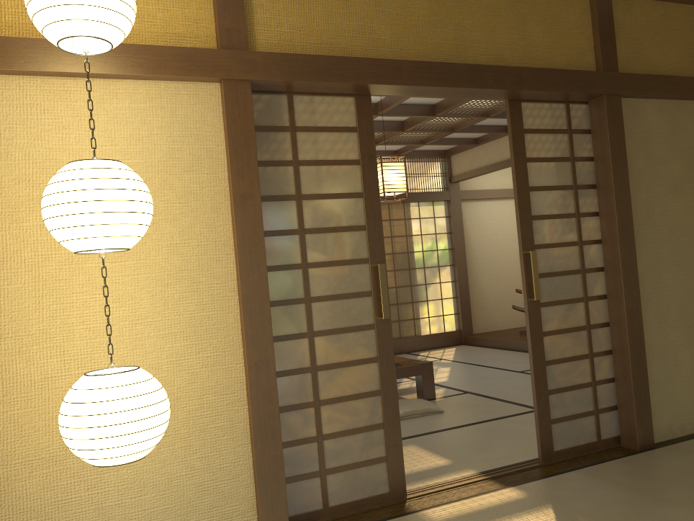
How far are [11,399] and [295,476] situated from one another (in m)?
1.39

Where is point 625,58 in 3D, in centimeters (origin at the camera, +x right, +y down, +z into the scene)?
(182, -132, 417)

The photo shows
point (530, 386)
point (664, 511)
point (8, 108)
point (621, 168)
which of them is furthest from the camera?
point (530, 386)

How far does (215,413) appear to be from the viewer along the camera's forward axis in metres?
2.99

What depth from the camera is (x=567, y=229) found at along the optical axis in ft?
13.3

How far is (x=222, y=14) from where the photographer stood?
3.06 m

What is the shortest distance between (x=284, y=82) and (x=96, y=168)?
52.7 inches

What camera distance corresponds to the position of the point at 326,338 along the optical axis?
11.1 ft

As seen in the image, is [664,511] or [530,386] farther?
[530,386]

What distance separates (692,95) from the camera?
430 cm

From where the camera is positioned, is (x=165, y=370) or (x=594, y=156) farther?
(x=594, y=156)

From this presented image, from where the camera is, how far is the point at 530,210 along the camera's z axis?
394 cm

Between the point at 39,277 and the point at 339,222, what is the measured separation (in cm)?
149

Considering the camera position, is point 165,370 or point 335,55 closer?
point 165,370

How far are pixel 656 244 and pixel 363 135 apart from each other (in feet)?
7.02

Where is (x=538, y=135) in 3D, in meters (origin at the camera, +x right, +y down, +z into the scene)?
(1.20, -0.78, 4.01)

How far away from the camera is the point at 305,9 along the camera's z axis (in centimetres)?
328

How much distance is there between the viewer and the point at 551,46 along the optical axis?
3.92m

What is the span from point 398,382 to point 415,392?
0.66 m

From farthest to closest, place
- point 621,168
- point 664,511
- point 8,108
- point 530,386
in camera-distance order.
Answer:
1. point 530,386
2. point 621,168
3. point 664,511
4. point 8,108

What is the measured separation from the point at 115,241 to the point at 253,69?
1.33 m

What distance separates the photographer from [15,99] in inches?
107

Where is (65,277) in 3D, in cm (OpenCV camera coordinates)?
(-122, 8, 277)
